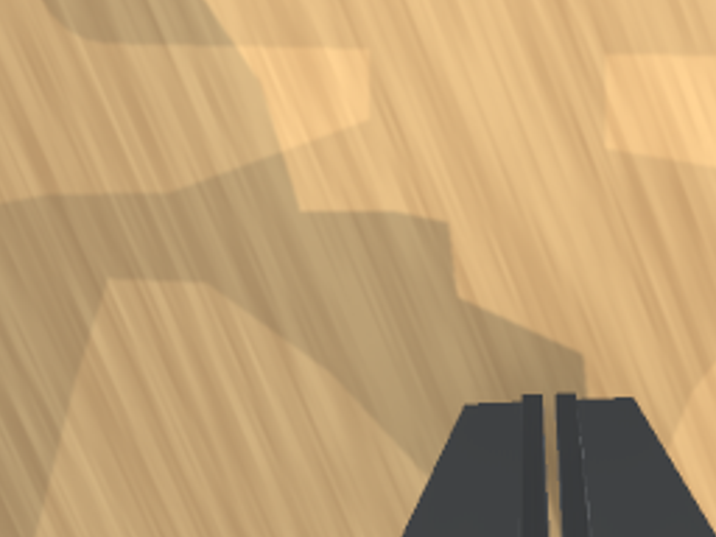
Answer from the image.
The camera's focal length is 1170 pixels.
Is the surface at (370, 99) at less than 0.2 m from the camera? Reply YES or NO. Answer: YES
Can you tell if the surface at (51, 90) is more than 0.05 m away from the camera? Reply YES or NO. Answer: YES
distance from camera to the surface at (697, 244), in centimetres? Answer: about 8.5 cm
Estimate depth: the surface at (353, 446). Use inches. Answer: about 3.8 in
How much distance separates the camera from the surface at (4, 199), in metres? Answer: about 0.098 m
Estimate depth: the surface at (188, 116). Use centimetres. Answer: about 9.2 cm
